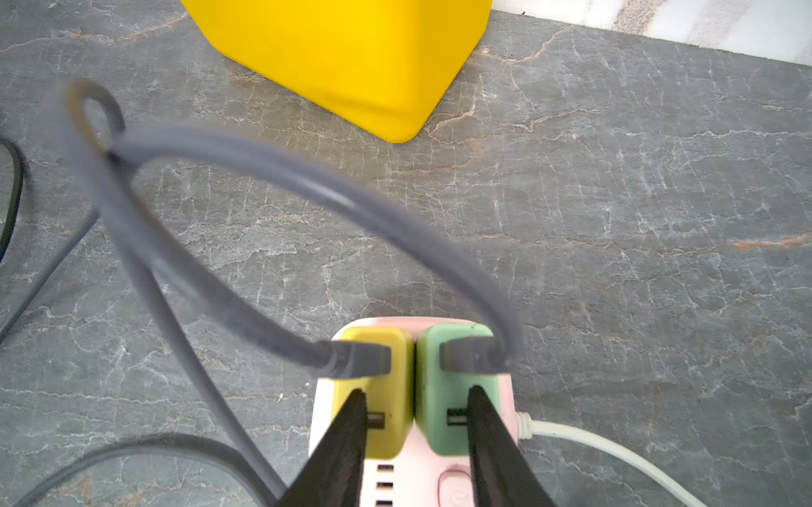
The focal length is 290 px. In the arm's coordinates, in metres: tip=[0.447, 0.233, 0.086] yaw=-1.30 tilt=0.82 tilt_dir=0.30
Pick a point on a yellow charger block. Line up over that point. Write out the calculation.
Yellow charger block: pixel (390, 389)
Spot straight below the gripper: (414, 407)
Offset right in the image ≈ -0.008 m
Offset up in the image ≈ 0.005 m
Image right, in the arm's axes = (cos(yaw), sin(yaw)) = (cos(-1.30), sin(-1.30)) = (0.267, -0.964)
Image up, in the arm's axes = (-sin(yaw), cos(yaw)) = (0.964, 0.267)
Move = offset right * image right + offset up * image up = -0.008 * (0.267, -0.964) + 0.005 * (0.964, 0.267) = (0.003, 0.009) m
New position = tip + move = (0.447, 0.233) + (0.003, 0.009) = (0.450, 0.242) m
Distance to move = sqrt(0.003^2 + 0.009^2) = 0.009 m
Lined up before moving (within 0.02 m)? 0.009 < 0.02, so yes
